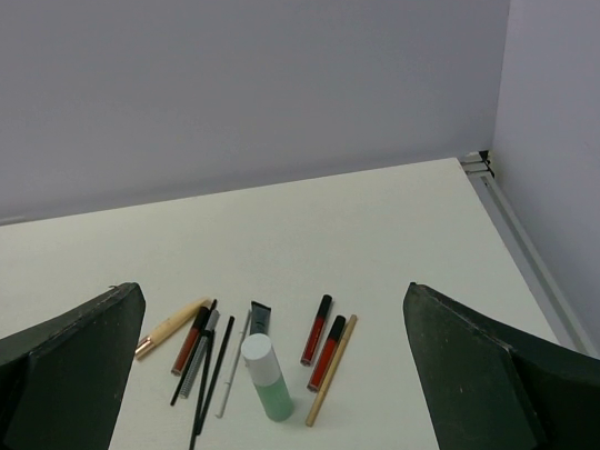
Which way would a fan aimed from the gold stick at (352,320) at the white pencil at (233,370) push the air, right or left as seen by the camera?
left
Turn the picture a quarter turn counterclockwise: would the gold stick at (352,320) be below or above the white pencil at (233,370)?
above
